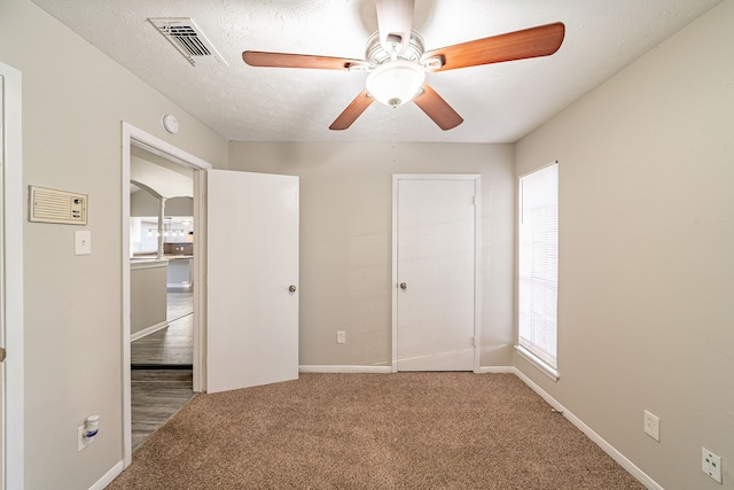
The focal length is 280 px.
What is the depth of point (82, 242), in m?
1.446
